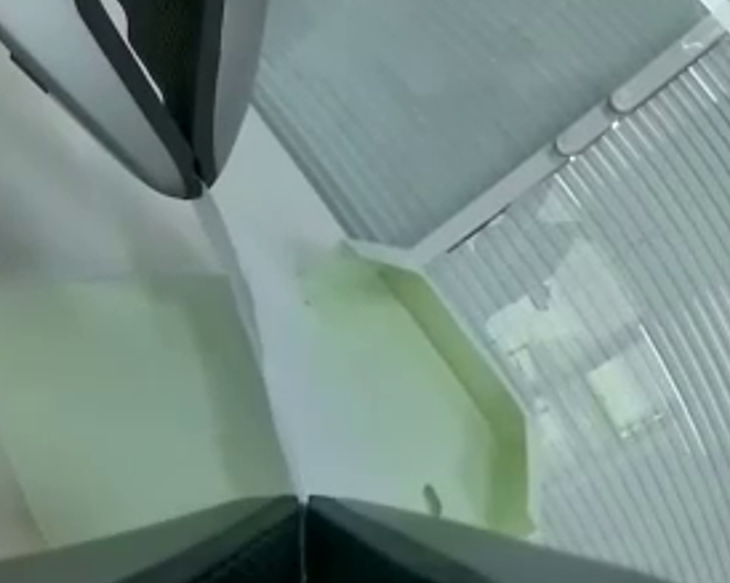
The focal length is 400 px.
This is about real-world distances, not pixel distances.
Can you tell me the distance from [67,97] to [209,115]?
0.160 feet

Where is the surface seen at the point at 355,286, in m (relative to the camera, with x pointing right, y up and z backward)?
(-0.011, 0.007, -0.495)

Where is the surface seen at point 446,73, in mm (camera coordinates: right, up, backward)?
(128, 328, -570)

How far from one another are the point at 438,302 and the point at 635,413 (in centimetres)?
34.3

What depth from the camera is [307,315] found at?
0.37m

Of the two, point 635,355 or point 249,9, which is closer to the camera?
point 249,9

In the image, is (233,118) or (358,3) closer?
(233,118)

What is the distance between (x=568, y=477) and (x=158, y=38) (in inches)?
28.02

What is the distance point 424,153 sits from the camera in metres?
0.60

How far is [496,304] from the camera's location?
1.930 ft

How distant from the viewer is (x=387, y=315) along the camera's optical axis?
0.51m

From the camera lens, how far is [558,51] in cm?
51.2

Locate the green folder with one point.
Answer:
(443,400)

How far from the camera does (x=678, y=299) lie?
0.50 meters

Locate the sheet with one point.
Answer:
(78,384)

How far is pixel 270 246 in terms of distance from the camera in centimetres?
39.8

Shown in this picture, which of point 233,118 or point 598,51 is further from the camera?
point 598,51

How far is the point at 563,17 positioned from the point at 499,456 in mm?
604

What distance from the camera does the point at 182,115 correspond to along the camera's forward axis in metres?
0.13
